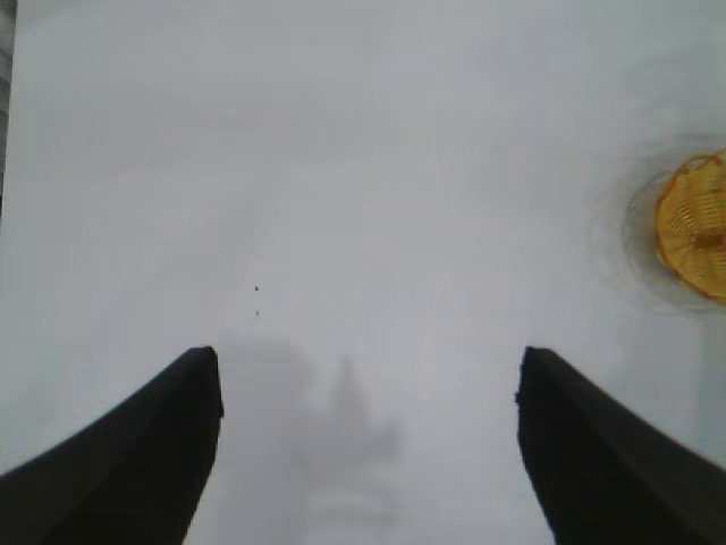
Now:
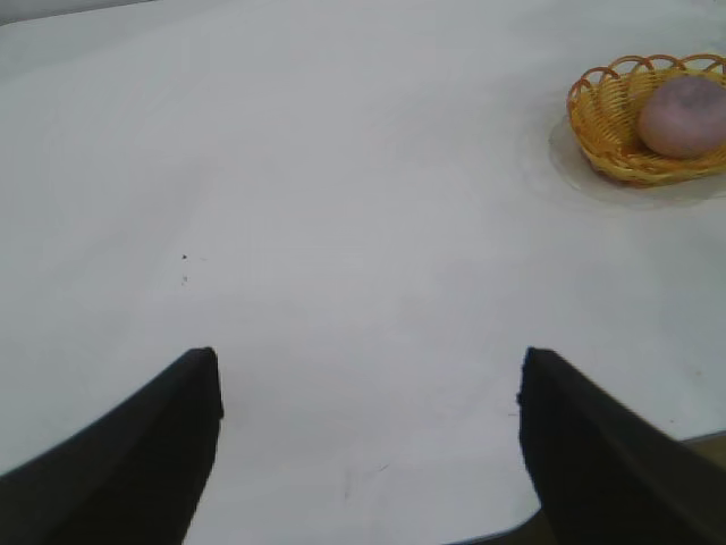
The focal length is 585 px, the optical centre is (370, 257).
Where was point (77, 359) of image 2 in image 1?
hidden
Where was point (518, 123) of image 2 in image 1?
[601, 180]
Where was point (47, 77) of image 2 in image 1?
[111, 19]
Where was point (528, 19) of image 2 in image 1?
[647, 27]
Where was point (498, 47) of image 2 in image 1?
[605, 64]
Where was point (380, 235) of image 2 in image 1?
[441, 297]
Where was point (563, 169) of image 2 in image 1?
[630, 249]
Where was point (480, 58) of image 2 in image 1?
[581, 78]
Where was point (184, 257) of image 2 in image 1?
[255, 288]
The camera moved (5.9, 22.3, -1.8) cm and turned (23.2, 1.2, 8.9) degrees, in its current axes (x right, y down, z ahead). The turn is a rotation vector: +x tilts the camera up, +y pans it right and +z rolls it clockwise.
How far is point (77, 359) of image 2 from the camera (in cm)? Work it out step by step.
Same point in image 1: hidden, so can't triangulate
Depth ≈ 39.5 cm
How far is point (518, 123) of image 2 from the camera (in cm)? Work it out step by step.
Same point in image 1: (601, 180)
Lens distortion: small
Without the rotation = (601, 180) rotated by (-23.2, -1.2, -8.9) degrees = (595, 385)
Parallax in y = 385 - 123 = 262 px
Pixels from centre = 385 - 257 = 128 px
Depth = (focal length · move down - pixels from centre · move ahead) / parallax = (585 · 22.3 - 128 · (-1.8)) / 262 = (13045.5 - (-230.4)) / 262 = 13275.9 / 262 = 50.7 cm
